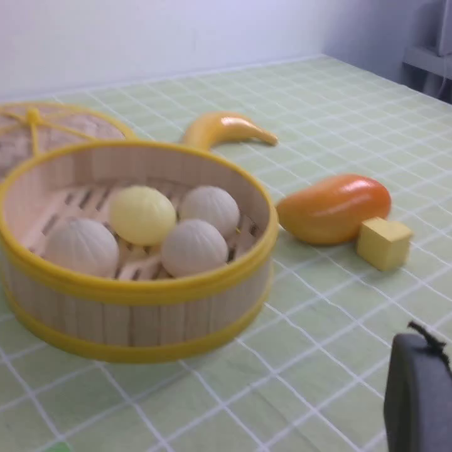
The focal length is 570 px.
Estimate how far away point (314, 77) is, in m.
1.024
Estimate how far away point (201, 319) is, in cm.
39.9
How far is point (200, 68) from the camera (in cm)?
96.0
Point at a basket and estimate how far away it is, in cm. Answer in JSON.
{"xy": [139, 317], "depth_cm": 37.9}
